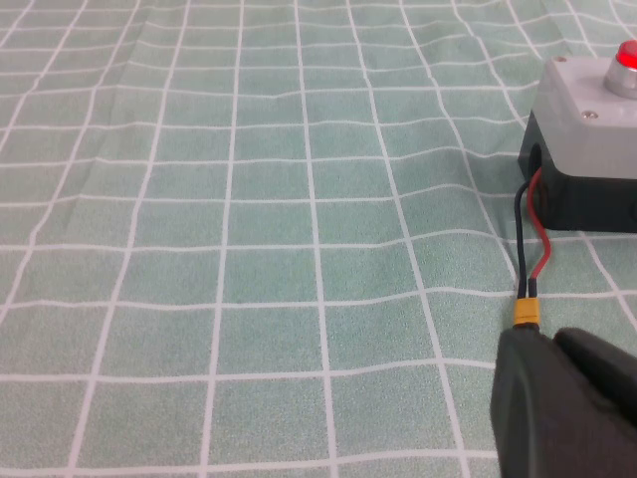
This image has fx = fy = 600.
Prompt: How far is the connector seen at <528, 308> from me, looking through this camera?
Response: Roughly 27.8 centimetres

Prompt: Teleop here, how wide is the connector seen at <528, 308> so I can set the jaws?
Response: Roughly 1.1 centimetres

